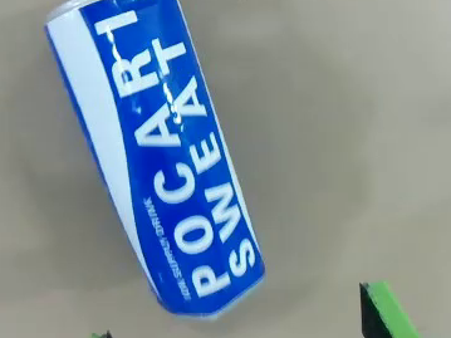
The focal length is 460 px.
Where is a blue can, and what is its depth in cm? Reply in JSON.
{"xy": [121, 42], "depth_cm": 14.9}
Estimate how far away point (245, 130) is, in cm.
21.6
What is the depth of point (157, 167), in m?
0.161
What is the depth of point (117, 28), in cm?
14.7
